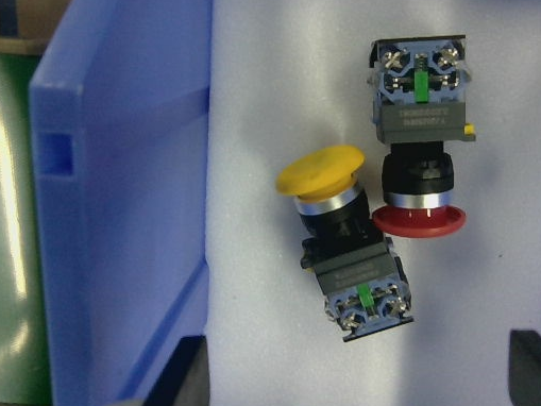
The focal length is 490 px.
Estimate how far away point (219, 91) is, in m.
0.22
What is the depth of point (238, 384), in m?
0.25
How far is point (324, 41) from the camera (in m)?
0.21
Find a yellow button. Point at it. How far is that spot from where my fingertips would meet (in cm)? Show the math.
Where the fingertips would meet: at (355, 342), depth ≈ 16.0 cm
Yellow button: at (320, 175), depth ≈ 19.8 cm
Forward = object depth - fingertip depth = 19.8 - 16.0 = 3.8 cm
Right of the fingertips ≈ -1.1 cm
Down from the fingertips ≈ -5.3 cm
Straight-line distance = √(forward² + right² + down²) = √(3.8² + (-1.1)² + (-5.3)²) = 6.6 cm
